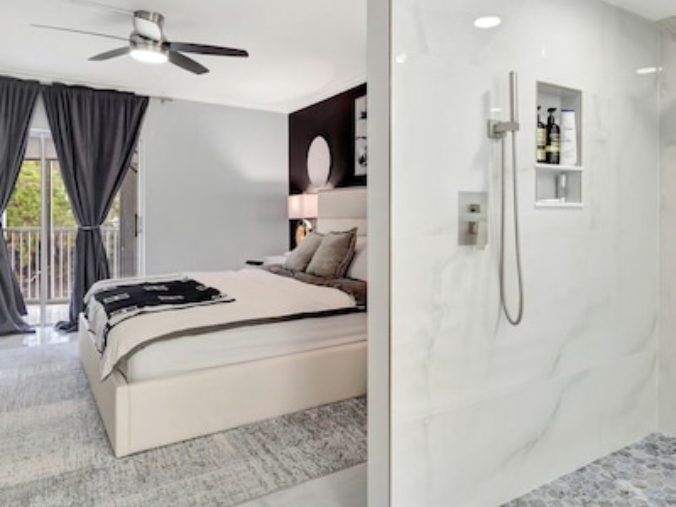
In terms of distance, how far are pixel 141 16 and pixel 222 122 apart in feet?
8.69

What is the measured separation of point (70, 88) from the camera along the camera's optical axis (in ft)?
16.8

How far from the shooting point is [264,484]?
7.60 feet

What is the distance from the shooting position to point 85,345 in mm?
3705

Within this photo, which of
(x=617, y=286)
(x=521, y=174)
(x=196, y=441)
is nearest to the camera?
(x=521, y=174)

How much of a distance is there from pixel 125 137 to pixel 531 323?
15.7 ft

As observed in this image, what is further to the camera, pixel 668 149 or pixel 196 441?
pixel 196 441

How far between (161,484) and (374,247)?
149 cm

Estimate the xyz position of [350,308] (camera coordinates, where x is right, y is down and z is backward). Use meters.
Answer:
(0.10, 0.35, -3.27)

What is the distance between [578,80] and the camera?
2.05 metres

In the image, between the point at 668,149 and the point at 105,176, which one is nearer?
the point at 668,149

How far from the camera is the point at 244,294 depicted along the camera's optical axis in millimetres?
3345

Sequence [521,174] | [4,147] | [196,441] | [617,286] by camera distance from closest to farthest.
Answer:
[521,174] → [617,286] → [196,441] → [4,147]

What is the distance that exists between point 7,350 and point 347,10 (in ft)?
12.8

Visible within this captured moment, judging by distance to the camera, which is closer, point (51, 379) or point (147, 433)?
point (147, 433)

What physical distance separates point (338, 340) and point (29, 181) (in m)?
4.11

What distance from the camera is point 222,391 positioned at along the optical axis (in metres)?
2.82

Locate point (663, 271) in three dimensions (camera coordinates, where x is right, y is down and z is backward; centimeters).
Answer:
(171, 9, -241)

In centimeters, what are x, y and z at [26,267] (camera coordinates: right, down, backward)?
(-322, 12, -565)

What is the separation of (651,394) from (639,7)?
6.41 feet

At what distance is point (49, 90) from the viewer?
5.06 metres

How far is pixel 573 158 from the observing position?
6.84 ft

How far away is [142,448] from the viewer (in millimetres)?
2649
